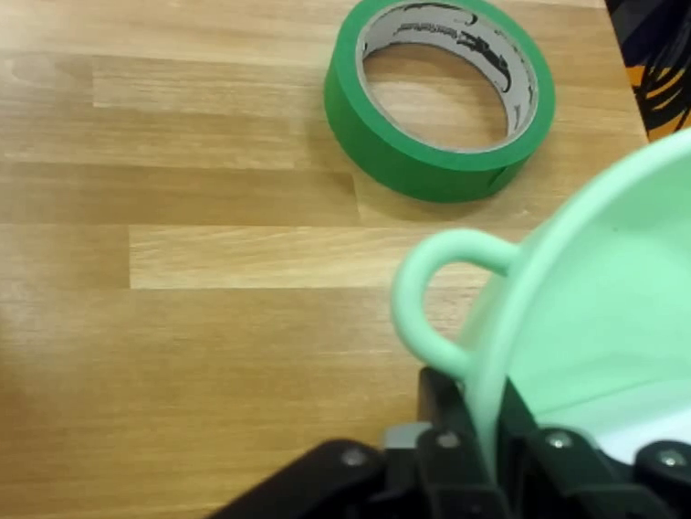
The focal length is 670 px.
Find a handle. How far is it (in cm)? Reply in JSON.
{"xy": [463, 245], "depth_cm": 16.4}
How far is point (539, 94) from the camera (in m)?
0.292
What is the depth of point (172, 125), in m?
0.275
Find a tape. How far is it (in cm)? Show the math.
Pixel: (431, 172)
Edges: (324, 100), (554, 100)
Size in pixels = 554 - 324 = 230 px
Physical size ~ 10.0 cm
Depth = focal length * physical size / size in pixels = 670 * 10.0 / 230 = 29.1 cm
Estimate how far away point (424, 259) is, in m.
0.164
